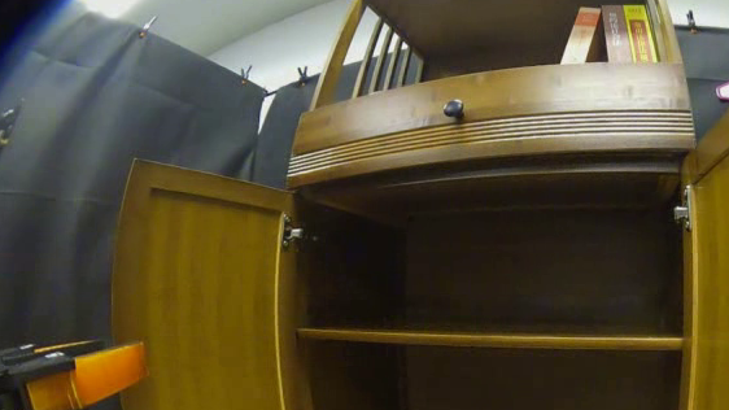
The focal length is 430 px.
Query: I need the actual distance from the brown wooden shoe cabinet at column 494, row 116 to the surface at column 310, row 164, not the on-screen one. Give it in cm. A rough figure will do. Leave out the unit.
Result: 29
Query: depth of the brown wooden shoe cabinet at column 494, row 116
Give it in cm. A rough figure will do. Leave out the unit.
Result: 51
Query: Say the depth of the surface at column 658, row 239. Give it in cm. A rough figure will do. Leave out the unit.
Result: 66
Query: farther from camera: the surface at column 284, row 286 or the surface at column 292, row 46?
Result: surface at column 292, row 46
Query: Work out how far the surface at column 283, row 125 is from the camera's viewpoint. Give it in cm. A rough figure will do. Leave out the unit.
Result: 156
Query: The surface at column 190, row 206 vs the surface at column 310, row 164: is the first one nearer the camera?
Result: yes
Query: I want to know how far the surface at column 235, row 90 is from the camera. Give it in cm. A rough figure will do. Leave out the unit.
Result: 164
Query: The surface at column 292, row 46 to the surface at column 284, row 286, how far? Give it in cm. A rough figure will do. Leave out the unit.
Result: 144
